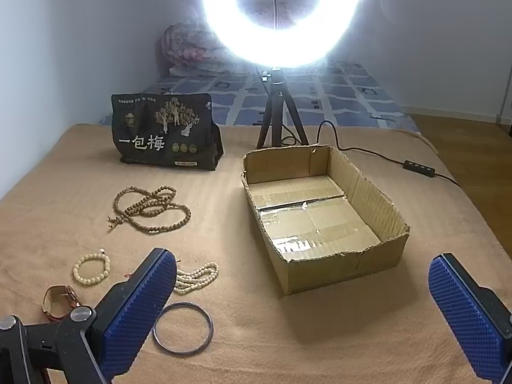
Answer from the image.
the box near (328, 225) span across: 18.3 centimeters
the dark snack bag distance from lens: 56.2 centimeters
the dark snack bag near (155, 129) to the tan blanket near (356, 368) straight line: 54.0 centimeters
